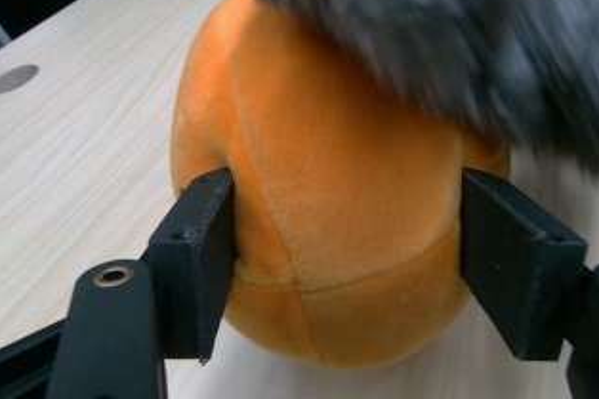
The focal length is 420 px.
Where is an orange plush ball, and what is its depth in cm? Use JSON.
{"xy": [325, 218], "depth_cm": 8.3}
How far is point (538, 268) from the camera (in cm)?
7.0
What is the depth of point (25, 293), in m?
0.214
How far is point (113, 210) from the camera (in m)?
0.244
